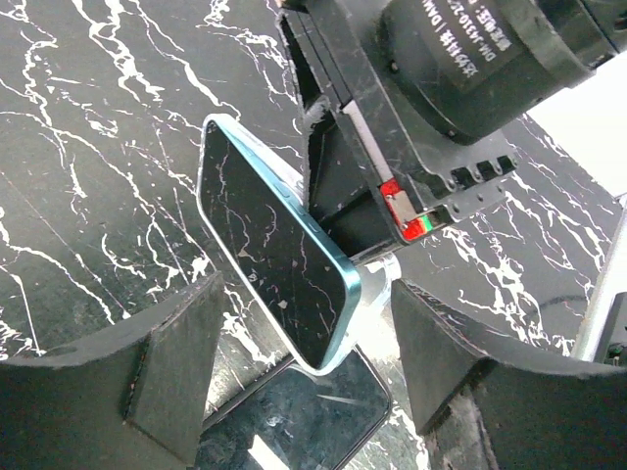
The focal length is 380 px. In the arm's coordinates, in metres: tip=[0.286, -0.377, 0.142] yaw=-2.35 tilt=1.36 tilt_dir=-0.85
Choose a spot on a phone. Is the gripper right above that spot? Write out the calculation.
Phone: at (306, 284)
Going straight down, the gripper lands at: (243, 349)
Offset right in the image ~ 0.005 m
Offset up in the image ~ 0.009 m
Image right, in the arm's axes = (cos(yaw), sin(yaw)) = (cos(-2.35), sin(-2.35)) = (-0.703, -0.711)
Image up, in the arm's axes = (-sin(yaw), cos(yaw)) = (0.711, -0.703)
Move = offset right * image right + offset up * image up = 0.005 * (-0.703, -0.711) + 0.009 * (0.711, -0.703) = (0.003, -0.010) m
Goal = tip + move = (0.286, -0.377) + (0.003, -0.010) = (0.289, -0.387) m
Length of the move = sqrt(0.003**2 + (-0.010)**2) = 0.010 m
Lined up (within 0.02 m)? 0.010 < 0.02, so yes
